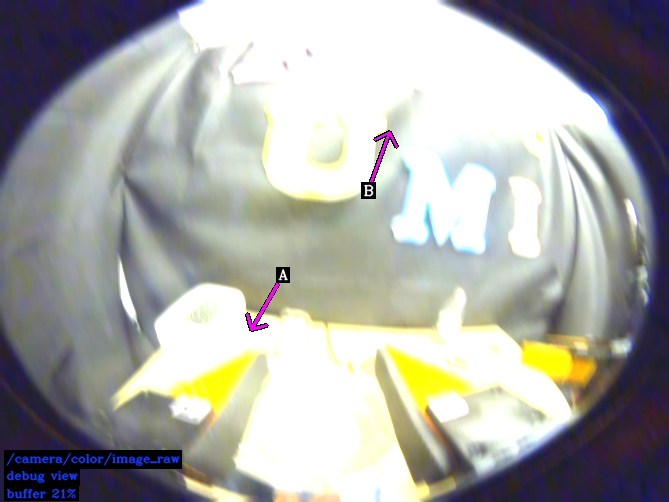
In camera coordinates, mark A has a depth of 23 inches.
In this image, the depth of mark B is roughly 22 inches.
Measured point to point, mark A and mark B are 31 inches apart.
